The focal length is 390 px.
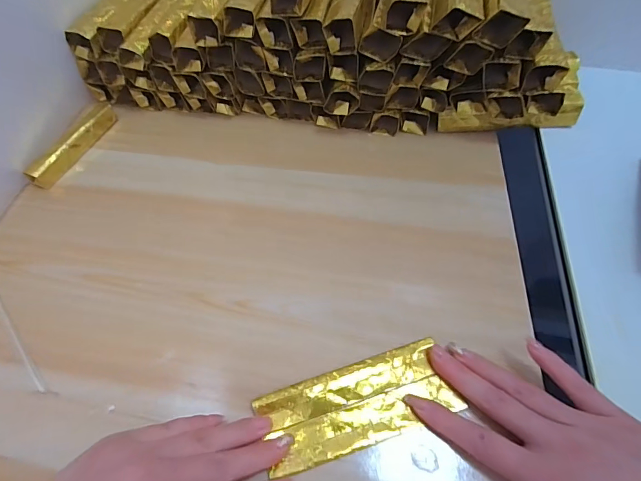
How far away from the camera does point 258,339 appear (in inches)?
11.44

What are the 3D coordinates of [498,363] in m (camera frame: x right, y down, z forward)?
(0.121, 0.082, 0.286)

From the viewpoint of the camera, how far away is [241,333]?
292mm

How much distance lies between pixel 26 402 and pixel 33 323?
58 mm

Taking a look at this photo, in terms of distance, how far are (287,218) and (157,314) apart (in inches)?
5.26

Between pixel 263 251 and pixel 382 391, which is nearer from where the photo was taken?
pixel 382 391

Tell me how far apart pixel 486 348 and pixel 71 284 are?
31.9cm

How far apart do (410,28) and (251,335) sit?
0.278 metres

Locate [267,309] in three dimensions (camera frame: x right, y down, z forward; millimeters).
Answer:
(-41, 52, 302)

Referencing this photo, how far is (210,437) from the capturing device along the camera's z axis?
0.232 meters

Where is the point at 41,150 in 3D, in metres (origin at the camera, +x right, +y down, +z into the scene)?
(-0.281, -0.090, 0.368)

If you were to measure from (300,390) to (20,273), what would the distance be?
0.808 ft

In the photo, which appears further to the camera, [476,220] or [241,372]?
[476,220]

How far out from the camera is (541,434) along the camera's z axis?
0.790 feet

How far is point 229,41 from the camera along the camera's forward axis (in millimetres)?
351

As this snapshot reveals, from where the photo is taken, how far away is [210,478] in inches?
8.53

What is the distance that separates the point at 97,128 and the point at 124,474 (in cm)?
34.3

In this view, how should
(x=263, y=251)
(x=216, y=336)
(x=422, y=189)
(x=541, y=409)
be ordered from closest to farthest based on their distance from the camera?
(x=541, y=409) < (x=216, y=336) < (x=263, y=251) < (x=422, y=189)

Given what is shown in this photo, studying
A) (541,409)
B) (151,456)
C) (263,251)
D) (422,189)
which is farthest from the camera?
(422,189)

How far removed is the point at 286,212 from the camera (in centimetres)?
35.8

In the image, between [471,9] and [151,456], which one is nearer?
[151,456]

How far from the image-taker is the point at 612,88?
435 mm

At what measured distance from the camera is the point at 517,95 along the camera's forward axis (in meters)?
0.355
